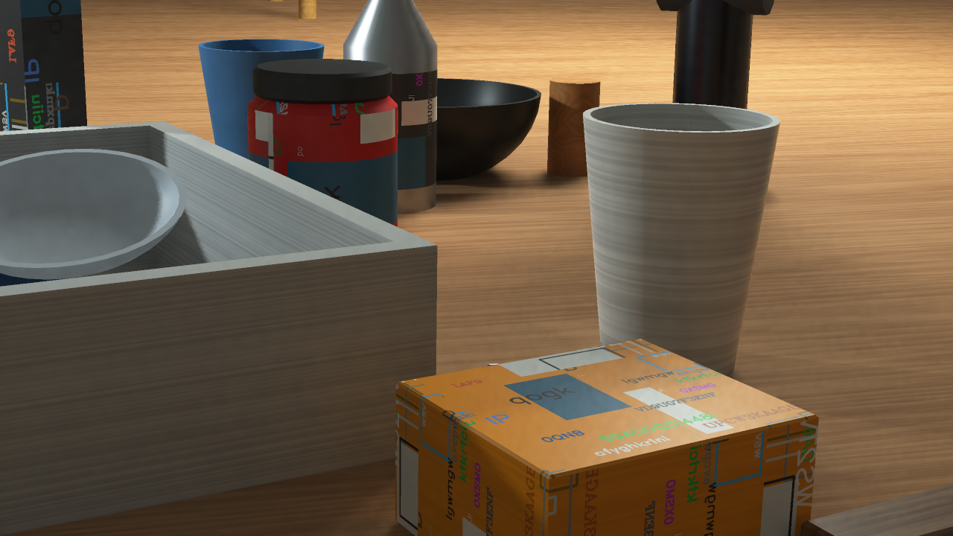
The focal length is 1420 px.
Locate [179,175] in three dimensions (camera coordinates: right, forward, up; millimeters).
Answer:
(-144, 690, 45)

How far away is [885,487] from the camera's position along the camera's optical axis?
0.480 meters

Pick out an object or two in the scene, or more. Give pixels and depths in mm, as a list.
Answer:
- bowl (83, 211): 565 mm
- cylinder (569, 123): 995 mm

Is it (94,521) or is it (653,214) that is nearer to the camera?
(94,521)

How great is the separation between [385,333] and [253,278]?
5.3 centimetres

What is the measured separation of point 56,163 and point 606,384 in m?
0.265

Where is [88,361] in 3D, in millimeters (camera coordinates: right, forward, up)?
(-118, 434, -28)

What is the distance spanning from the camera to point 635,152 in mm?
547

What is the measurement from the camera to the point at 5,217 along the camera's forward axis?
55.8 cm

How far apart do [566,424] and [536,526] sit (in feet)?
0.124

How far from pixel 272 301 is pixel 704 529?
0.514 feet

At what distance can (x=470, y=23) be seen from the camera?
2200mm

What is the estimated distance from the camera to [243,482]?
470 millimetres

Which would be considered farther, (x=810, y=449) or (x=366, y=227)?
(x=366, y=227)

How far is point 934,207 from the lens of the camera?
924mm

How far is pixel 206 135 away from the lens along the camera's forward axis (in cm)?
115.0

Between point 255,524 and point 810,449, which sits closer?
point 810,449

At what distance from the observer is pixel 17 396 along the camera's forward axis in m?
0.425
